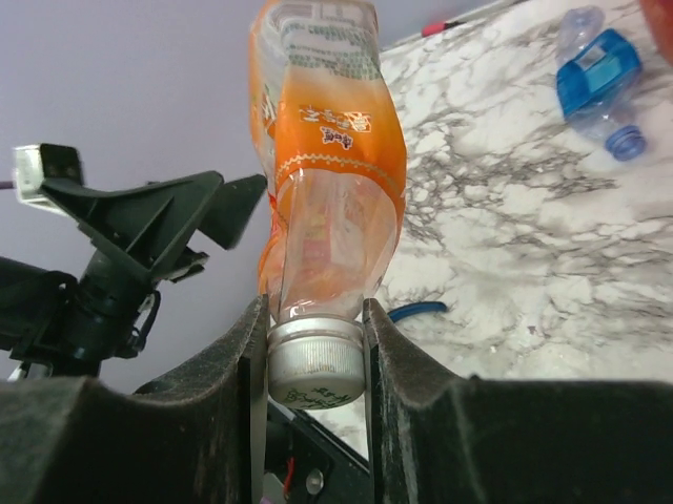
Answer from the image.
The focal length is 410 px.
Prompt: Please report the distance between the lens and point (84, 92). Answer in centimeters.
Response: 62.3 centimeters

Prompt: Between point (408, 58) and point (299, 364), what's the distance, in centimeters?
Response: 78.6 centimeters

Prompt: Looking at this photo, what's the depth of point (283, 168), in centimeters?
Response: 16.0 centimeters

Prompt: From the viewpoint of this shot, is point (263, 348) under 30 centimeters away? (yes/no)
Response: Yes

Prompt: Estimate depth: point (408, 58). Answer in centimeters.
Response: 77.6 centimeters

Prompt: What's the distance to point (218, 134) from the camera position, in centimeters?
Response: 75.8 centimeters

